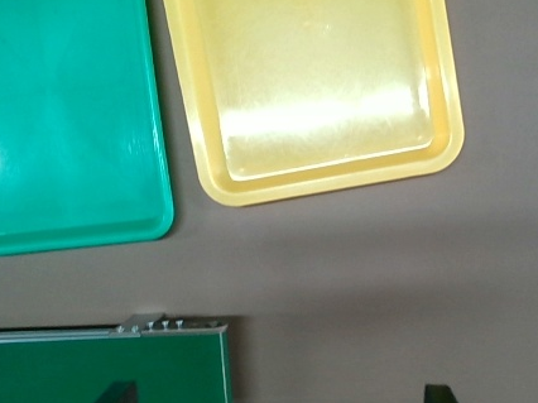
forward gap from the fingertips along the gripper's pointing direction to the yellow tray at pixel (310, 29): 355 millimeters
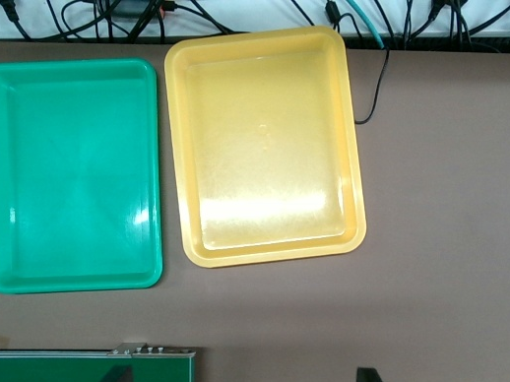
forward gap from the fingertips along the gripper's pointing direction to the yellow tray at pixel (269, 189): 423 millimeters
